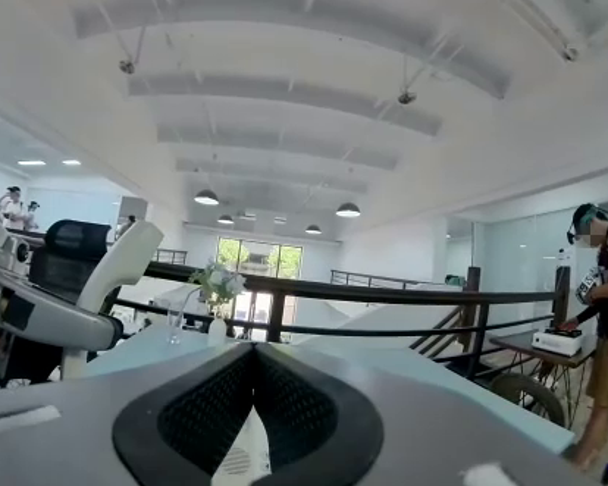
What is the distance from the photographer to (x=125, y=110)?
9.029 feet

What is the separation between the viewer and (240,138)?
4.385 metres

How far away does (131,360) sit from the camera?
0.478 metres

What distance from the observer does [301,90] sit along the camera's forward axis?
3200 mm

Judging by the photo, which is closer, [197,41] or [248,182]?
[197,41]

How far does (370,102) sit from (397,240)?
3029mm

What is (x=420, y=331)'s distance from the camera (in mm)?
1216

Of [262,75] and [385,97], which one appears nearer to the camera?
[262,75]

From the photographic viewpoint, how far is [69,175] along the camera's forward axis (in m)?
3.498

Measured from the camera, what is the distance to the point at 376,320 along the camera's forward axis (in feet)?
8.405

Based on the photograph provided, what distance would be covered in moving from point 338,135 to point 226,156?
8.446 ft

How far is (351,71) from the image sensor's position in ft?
8.944

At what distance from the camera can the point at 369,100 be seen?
3.362 m

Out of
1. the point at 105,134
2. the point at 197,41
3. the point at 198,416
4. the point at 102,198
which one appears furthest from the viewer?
the point at 102,198

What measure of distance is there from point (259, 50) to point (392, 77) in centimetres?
191.8

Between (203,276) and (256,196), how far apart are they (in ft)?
19.482

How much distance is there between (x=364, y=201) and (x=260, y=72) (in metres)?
4.477

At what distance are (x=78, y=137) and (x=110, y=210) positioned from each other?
8.161 ft

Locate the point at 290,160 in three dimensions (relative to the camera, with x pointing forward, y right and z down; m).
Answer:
(5.036, -0.286, -1.939)

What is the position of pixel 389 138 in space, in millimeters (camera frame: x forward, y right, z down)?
(4216, 1789, -2055)

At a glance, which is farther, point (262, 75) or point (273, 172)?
point (273, 172)

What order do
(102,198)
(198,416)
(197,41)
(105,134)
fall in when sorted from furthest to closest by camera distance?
(102,198) → (105,134) → (197,41) → (198,416)

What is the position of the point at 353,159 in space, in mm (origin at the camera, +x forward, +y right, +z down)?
(4881, 1151, -1867)
